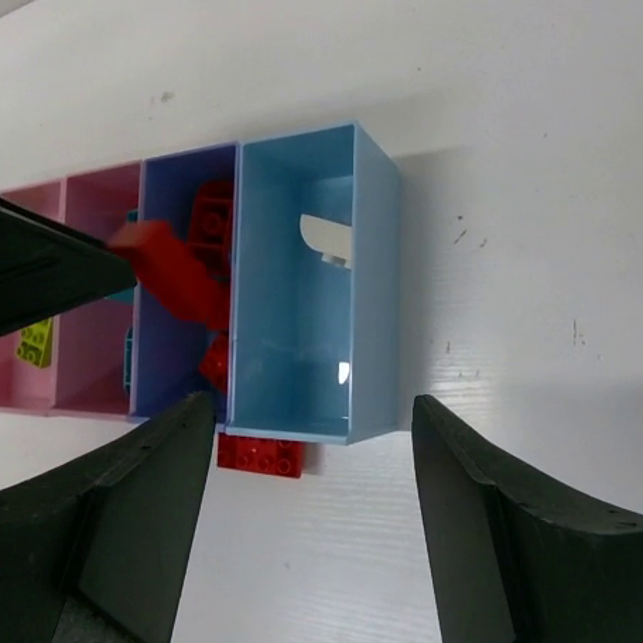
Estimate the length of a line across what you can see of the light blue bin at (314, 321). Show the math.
Actual size ~ 9.7 cm
Edges: (233, 283), (397, 284)
Apparent size = sqrt((397 - 233)**2 + (284 - 283)**2) = 164 px
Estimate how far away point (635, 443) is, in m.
0.282
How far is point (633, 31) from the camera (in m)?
0.297
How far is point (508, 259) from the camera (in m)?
0.318
